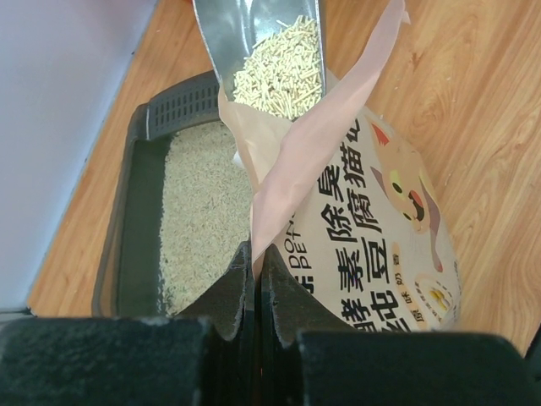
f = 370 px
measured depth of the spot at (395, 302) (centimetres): 21
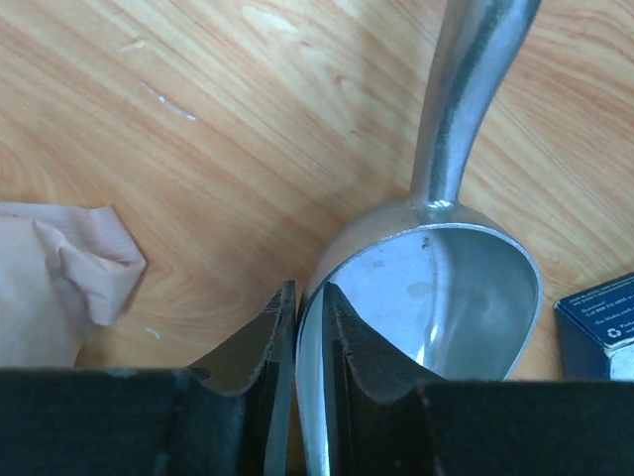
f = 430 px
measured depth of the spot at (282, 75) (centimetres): 14
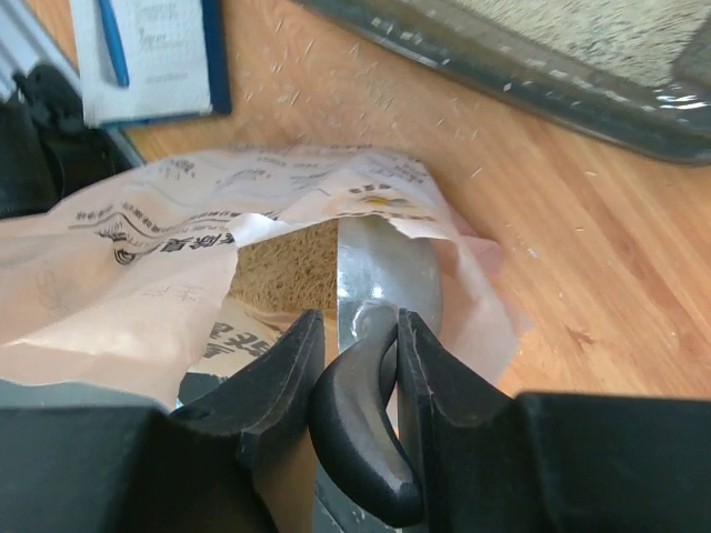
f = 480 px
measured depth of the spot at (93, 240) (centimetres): 16
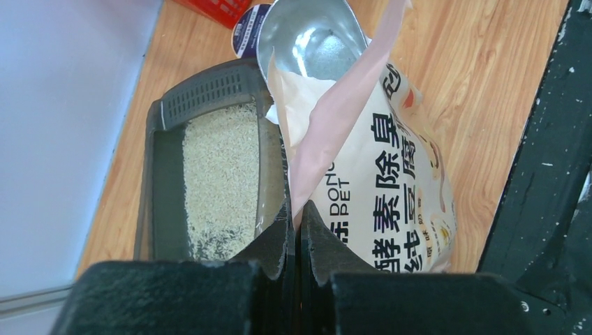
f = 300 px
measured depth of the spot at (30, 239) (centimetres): 60
